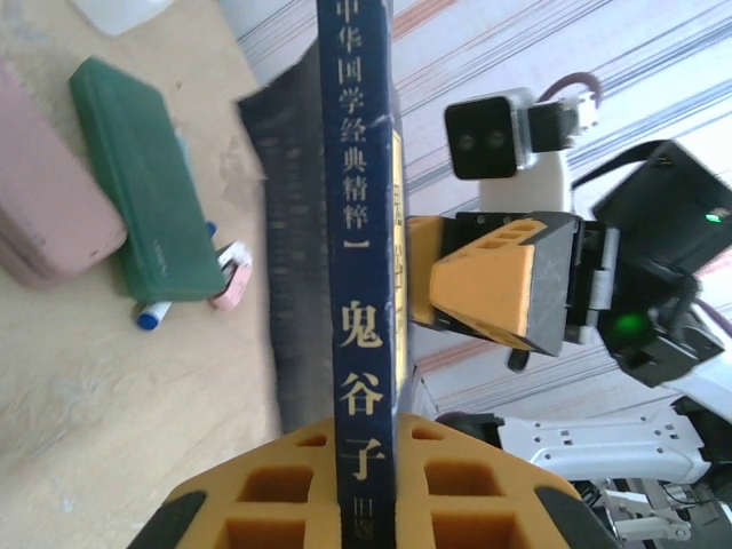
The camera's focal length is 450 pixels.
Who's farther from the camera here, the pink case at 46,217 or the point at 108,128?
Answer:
point at 108,128
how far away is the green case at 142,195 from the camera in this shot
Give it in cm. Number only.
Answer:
31.7
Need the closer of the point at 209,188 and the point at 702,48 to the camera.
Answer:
point at 209,188
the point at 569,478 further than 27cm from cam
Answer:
Yes.
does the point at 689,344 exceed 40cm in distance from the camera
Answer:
No.
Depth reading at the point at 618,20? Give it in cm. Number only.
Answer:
59.5
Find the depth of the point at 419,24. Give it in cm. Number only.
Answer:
65.6
